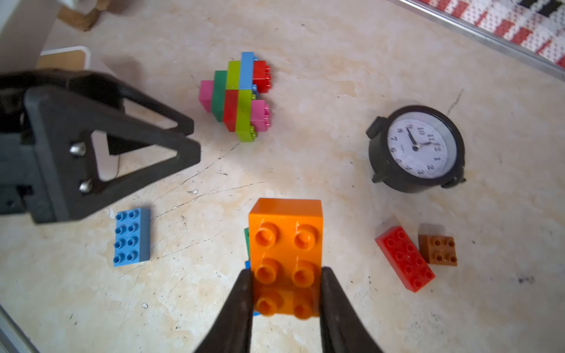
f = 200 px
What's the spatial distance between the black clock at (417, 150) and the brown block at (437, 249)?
Somewhere around 118 mm.
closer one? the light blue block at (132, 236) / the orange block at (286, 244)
The orange block, it seems.
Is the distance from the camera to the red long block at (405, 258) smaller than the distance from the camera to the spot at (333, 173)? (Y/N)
Y
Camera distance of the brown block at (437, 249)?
About 240 mm from the camera.
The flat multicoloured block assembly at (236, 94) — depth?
Around 293 mm.
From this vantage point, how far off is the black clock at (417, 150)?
Depth: 266 mm.
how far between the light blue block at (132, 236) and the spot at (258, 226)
Looks like 255 mm.
